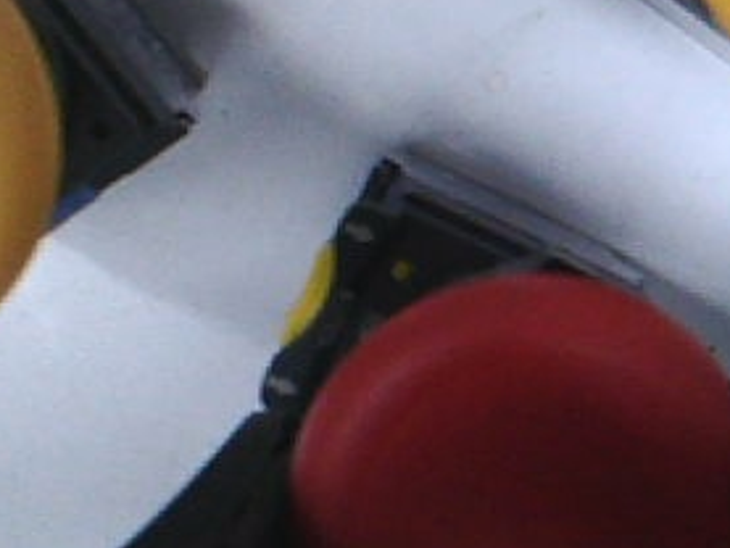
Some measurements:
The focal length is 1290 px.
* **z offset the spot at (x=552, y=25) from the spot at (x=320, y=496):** 0.06 m
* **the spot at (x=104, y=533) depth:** 0.19 m
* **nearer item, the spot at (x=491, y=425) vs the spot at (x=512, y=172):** the spot at (x=491, y=425)
